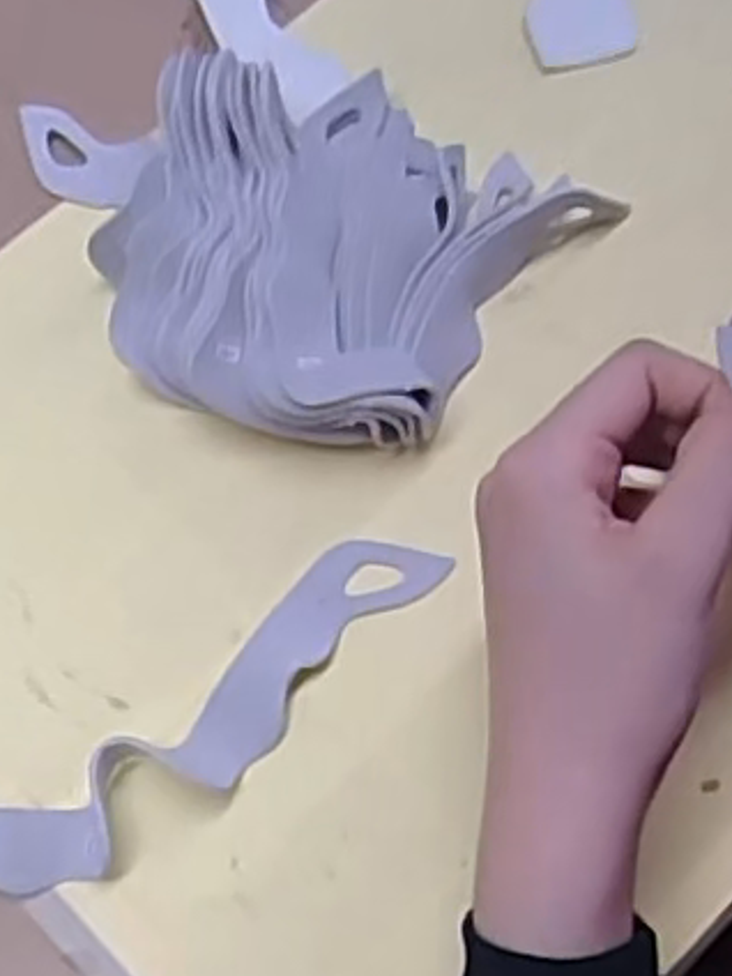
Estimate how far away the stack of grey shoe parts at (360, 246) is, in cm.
43.6
